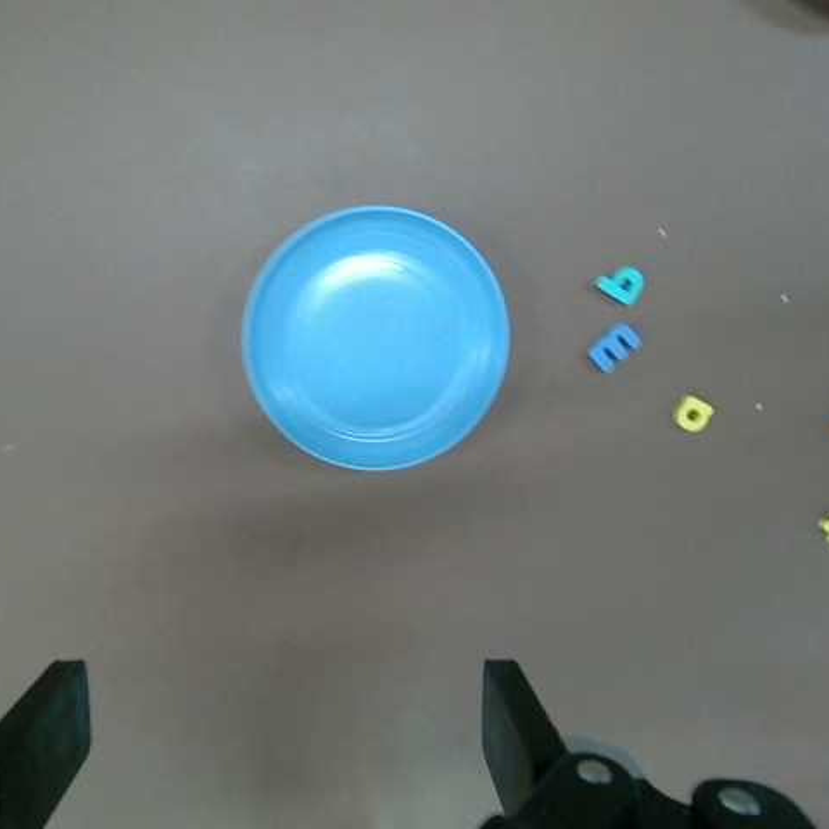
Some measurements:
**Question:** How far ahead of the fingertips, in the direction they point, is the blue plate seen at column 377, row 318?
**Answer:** ~35.9 cm

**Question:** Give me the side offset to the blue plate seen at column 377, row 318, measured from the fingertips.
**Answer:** 4.6 cm to the right

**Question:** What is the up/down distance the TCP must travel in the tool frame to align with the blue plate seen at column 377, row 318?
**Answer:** 11.0 cm up

